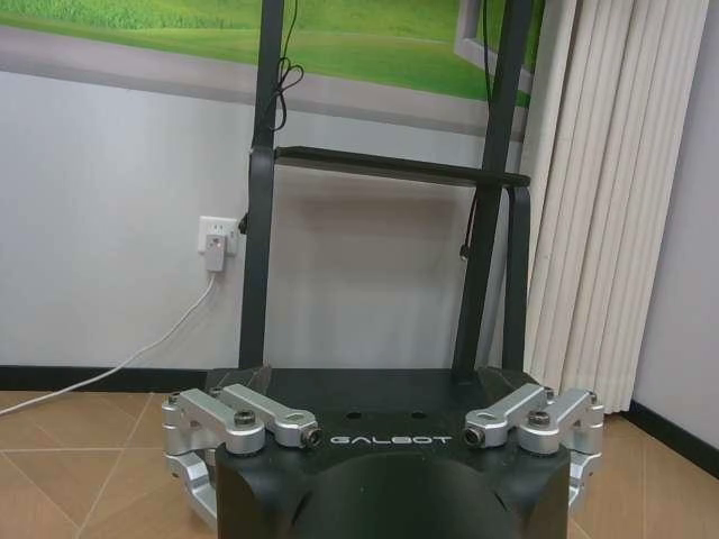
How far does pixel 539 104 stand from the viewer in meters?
0.998

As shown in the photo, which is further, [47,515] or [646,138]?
[646,138]

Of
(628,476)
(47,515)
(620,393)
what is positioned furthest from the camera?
(620,393)

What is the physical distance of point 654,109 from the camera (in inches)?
39.57

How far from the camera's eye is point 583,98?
966 millimetres

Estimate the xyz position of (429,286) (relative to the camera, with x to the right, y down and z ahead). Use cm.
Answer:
(19.6, 3.8, 114.1)

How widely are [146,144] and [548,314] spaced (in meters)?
0.994

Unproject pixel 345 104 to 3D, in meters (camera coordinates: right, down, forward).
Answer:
(-0.019, -0.386, 1.013)

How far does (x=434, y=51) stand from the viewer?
3.371ft

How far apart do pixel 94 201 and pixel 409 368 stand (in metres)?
0.836

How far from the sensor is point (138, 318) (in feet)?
3.338

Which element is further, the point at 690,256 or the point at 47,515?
the point at 690,256

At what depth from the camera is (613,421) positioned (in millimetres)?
1156

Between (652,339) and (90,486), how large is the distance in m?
1.278

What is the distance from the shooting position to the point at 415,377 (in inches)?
42.85

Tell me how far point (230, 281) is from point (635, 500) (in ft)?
3.139

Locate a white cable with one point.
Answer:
[128,362]

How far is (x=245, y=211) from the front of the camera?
3.331ft
